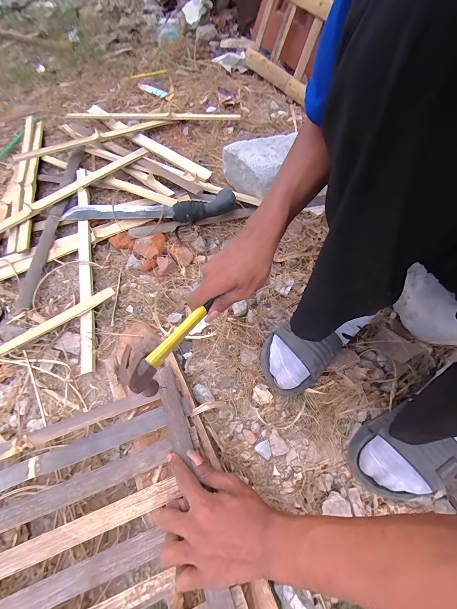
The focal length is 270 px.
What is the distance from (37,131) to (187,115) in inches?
18.05

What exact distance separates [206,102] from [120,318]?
0.86 meters

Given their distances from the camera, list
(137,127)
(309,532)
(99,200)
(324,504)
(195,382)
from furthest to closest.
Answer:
1. (137,127)
2. (99,200)
3. (195,382)
4. (324,504)
5. (309,532)

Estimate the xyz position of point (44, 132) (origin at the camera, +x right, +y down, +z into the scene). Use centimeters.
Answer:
(-56.1, -52.6, 81.9)

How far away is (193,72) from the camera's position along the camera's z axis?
112.6cm

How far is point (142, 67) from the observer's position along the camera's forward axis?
1.12 m

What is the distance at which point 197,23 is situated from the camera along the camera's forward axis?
1.42m

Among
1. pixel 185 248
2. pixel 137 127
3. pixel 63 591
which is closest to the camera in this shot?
pixel 63 591

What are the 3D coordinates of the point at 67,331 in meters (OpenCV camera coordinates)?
(-0.300, 0.051, 0.499)

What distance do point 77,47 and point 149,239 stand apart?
3.484 feet

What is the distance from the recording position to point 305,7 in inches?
34.99

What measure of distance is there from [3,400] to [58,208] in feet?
1.46

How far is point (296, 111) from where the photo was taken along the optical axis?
0.92 metres

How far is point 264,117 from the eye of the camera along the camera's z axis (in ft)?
2.96

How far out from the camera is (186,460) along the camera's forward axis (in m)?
0.35

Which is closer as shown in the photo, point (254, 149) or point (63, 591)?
point (63, 591)

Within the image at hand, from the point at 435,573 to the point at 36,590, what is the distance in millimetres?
401

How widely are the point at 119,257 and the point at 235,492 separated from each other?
1.626ft

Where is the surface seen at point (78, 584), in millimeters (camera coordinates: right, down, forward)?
(-170, 316, 303)

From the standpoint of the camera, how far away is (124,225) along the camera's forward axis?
60.3 centimetres

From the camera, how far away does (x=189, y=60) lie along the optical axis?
1217 mm

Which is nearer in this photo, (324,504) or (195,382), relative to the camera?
(324,504)

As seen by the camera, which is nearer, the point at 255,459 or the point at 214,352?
the point at 255,459
